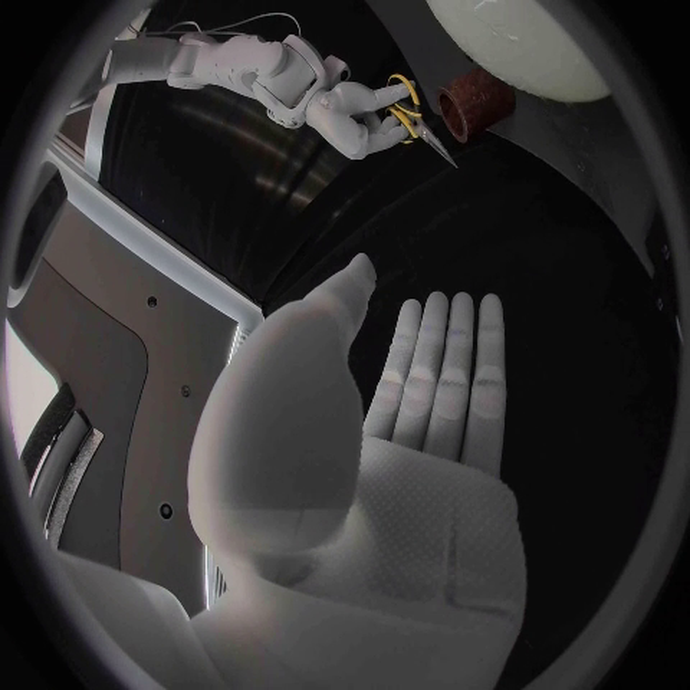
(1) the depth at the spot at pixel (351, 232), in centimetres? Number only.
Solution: 105.0
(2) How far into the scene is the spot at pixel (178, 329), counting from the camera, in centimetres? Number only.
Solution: 102.9
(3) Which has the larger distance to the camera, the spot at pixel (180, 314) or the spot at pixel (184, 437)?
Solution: spot at pixel (180, 314)
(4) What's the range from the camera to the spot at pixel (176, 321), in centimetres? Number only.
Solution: 102.2
